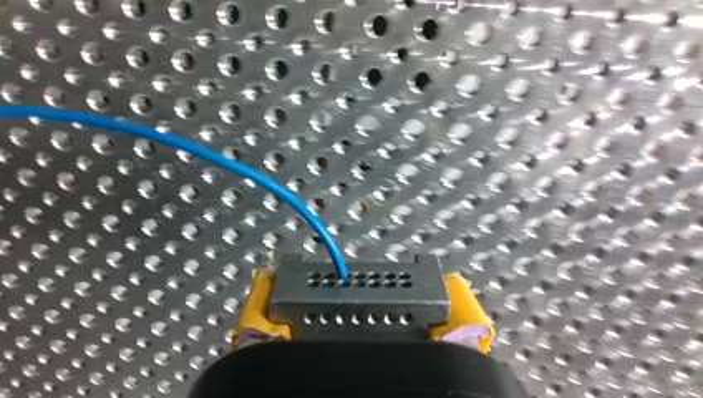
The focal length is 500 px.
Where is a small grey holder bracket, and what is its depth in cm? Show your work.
Location: (382, 305)
Edge pixels: (271, 297), (446, 297)
Apparent size = 446 − 271 = 175 px
True size ≈ 4.0 cm
Depth = focal length × true size / apparent size = 500 × 4.0 / 175 = 11.4 cm
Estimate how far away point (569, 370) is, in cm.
25.5
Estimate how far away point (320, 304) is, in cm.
11.2
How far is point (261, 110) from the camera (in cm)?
21.7
